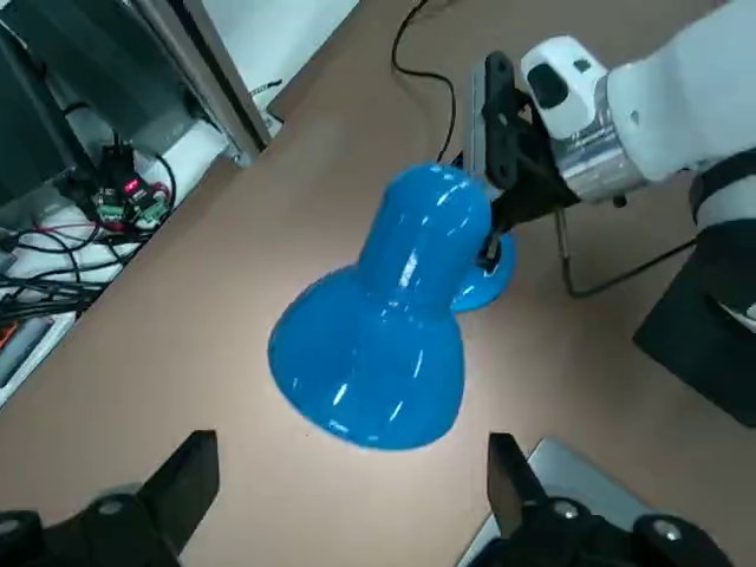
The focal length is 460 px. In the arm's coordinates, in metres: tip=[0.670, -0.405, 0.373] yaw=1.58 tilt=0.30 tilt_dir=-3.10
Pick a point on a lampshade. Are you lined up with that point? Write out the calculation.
Lampshade: at (384, 354)
Going straight down, the gripper lands at: (367, 418)
Offset right in the picture: about 0.008 m
Offset up in the picture: about 0.031 m
Picture right, in the arm's axes = (cos(yaw), sin(yaw)) = (cos(1.58), sin(1.58)) = (-0.009, 1.000)
Picture up, in the arm's axes = (-sin(yaw), cos(yaw)) = (-1.000, -0.009)
Move = offset right * picture right + offset up * picture up = 0.008 * (-0.009, 1.000) + 0.031 * (-1.000, -0.009) = (-0.031, 0.008) m
Goal = tip + move = (0.670, -0.405) + (-0.031, 0.008) = (0.639, -0.397) m
Length of the move = sqrt((-0.031)^2 + 0.008^2) = 0.032 m
Lined up (within 0.02 m)? 0.032 >= 0.02, so no
